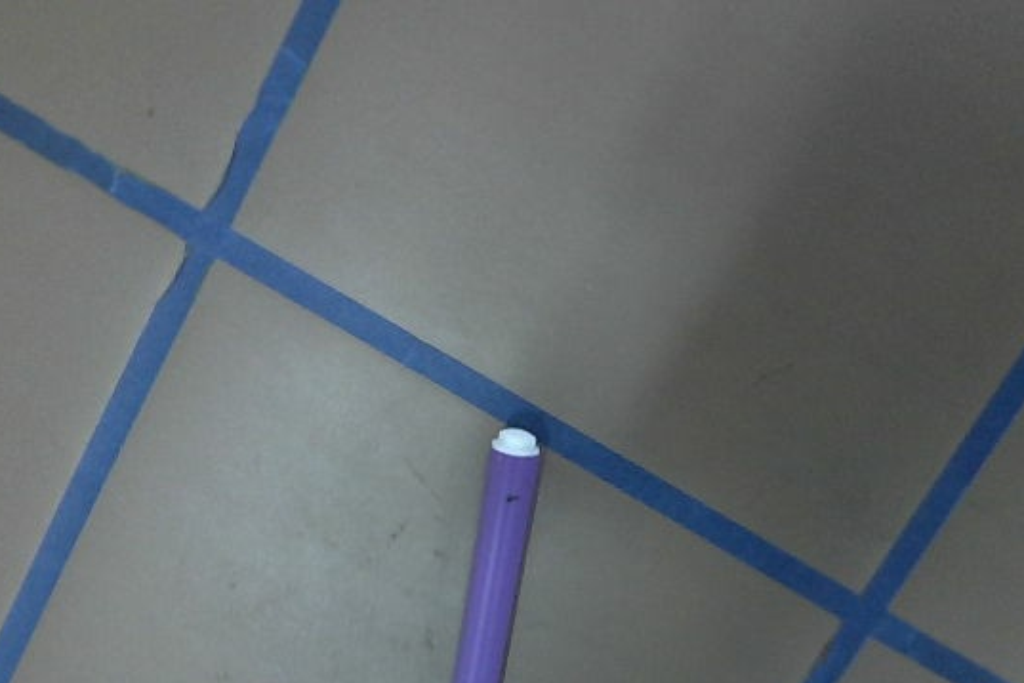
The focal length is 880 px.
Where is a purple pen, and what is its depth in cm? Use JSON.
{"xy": [512, 476], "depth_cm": 27.3}
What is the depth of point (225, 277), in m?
0.275
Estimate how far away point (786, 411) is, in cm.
28.0
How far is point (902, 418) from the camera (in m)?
0.279
